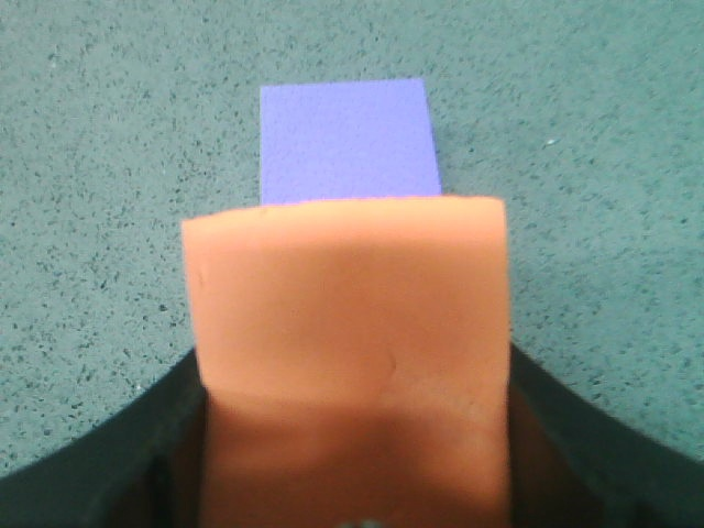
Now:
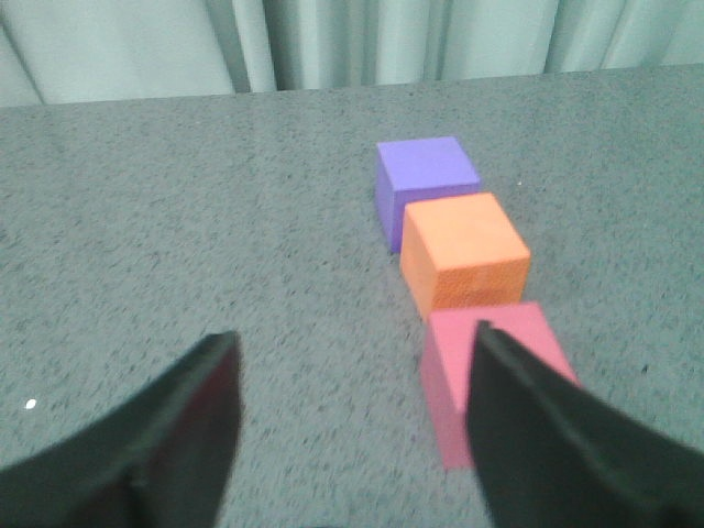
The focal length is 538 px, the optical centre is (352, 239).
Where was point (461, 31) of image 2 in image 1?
out of view
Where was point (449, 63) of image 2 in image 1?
out of view
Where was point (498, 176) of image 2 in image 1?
[515, 123]
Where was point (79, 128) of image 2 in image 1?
out of view
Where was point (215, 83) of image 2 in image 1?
out of view
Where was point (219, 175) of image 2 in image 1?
[27, 82]
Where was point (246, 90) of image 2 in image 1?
out of view
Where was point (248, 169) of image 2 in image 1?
[77, 73]
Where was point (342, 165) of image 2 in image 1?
[243, 75]
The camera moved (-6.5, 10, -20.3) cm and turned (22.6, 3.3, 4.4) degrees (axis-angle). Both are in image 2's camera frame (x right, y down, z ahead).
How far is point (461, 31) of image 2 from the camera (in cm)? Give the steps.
In image 1: out of view, so can't triangulate
Depth ≈ 60.3 cm
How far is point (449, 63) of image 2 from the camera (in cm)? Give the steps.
In image 1: out of view, so can't triangulate
Depth ≈ 63.2 cm
